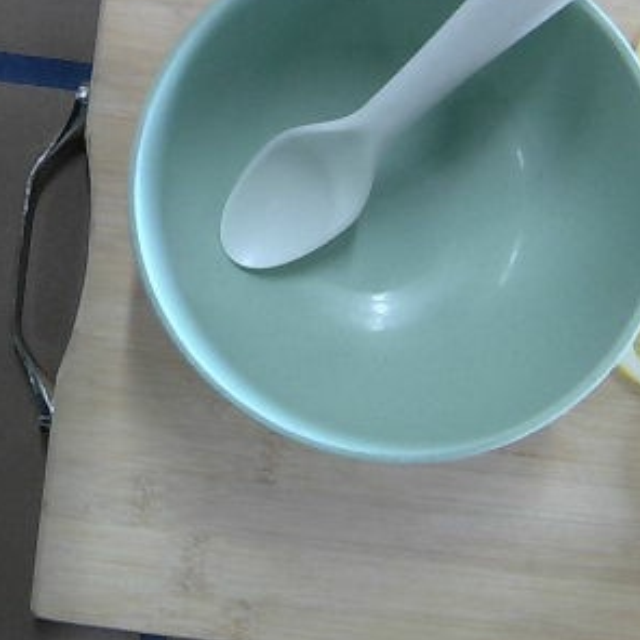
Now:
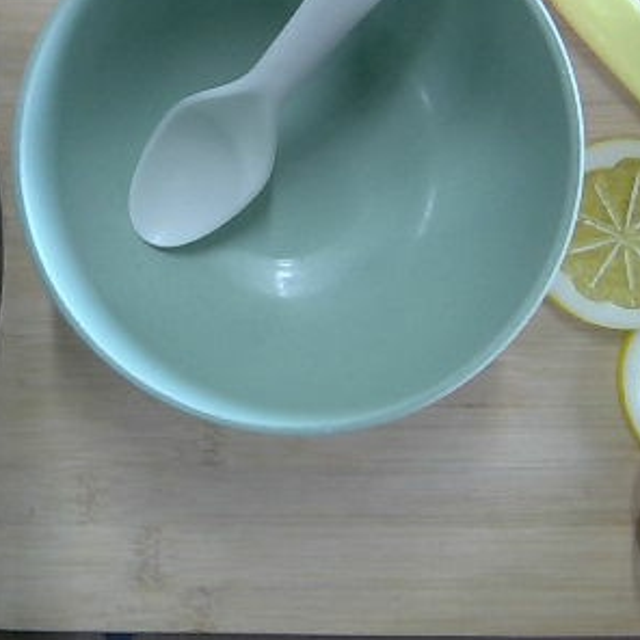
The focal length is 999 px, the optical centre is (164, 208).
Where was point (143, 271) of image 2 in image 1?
[229, 288]
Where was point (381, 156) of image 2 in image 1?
[466, 205]
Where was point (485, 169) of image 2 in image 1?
[570, 228]
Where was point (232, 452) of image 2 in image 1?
[286, 473]
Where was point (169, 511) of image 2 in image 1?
[219, 523]
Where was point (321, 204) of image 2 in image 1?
[402, 244]
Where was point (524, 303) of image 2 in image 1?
[601, 362]
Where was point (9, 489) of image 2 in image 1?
[68, 484]
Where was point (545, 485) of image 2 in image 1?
[586, 540]
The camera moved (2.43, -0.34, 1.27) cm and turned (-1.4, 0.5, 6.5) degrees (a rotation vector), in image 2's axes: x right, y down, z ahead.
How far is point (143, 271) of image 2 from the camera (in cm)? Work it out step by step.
Same point in image 1: (229, 288)
Lens distortion: small
With the camera's turn undone = (229, 288) rotated by (1.4, -0.5, -6.5) degrees = (227, 256)
Parallax in x = 227 - 143 = 84 px
Pixels from centre = 227 - 164 = 63 px
Depth = (focal length * move right - pixels from centre * move ahead) / parallax = (999 * 2.43 - 63 * 1.27) / 84 = (2427.57 - 80.01) / 84 = 2347.56 / 84 = 27.9 cm
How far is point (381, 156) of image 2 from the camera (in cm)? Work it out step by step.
Same point in image 1: (466, 205)
Lens distortion: small
With the camera's turn undone = (466, 205) rotated by (1.4, -0.5, -6.5) degrees = (453, 147)
Parallax in x = 453 - 381 = 72 px
Pixels from centre = 453 - 164 = 289 px
Depth = (focal length * move right - pixels from centre * move ahead) / parallax = (999 * 2.43 - 289 * 1.27) / 72 = (2427.57 - 367.03) / 72 = 2060.54 / 72 = 28.6 cm
